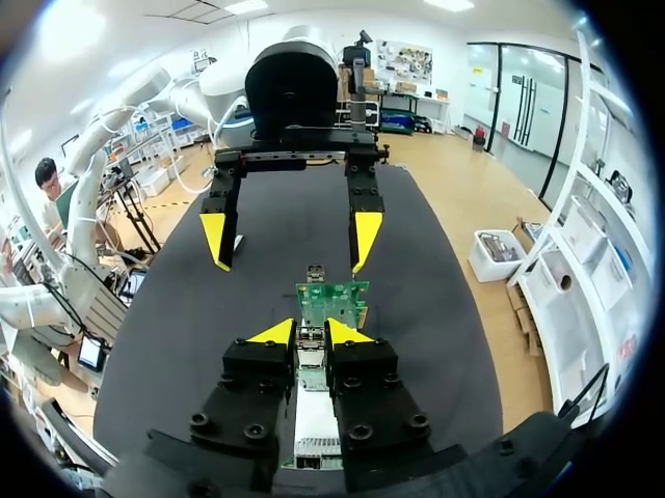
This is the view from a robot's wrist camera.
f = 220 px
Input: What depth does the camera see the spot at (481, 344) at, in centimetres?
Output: 24.1 cm
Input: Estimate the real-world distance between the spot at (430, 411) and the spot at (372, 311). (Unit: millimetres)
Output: 179 mm
